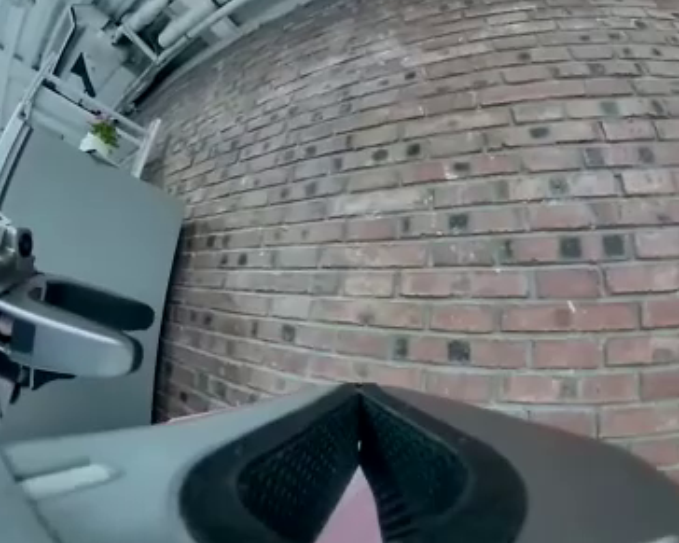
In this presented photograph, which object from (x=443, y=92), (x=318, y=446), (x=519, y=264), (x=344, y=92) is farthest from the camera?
(x=344, y=92)

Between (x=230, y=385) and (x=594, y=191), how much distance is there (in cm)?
90.7

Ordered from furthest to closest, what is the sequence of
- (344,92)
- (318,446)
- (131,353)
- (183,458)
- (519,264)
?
(344,92), (519,264), (131,353), (318,446), (183,458)

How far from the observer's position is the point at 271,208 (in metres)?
0.737

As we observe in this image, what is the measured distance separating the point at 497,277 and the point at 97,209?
3.019 ft

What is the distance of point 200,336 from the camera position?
0.774 metres

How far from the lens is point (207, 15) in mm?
978

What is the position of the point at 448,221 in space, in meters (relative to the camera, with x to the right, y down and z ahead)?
(0.208, -0.095, 0.507)

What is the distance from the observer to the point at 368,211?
1.949 ft

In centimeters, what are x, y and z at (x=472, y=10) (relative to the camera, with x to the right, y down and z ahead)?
(37.5, -74.4, 56.0)

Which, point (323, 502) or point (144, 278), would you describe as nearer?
point (323, 502)

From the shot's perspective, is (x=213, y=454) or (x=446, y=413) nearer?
(x=213, y=454)

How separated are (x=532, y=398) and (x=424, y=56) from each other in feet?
2.679

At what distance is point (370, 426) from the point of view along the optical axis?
0.329 ft

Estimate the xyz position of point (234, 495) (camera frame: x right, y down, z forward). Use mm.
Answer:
(-21, 44, 46)

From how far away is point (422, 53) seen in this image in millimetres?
610

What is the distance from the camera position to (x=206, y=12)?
0.957m

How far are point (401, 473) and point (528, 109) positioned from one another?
2.188ft

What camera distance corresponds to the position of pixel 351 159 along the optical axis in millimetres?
644

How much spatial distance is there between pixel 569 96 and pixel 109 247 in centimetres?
115.4

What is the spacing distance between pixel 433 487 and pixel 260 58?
1.373 m

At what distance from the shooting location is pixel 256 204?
0.768 meters
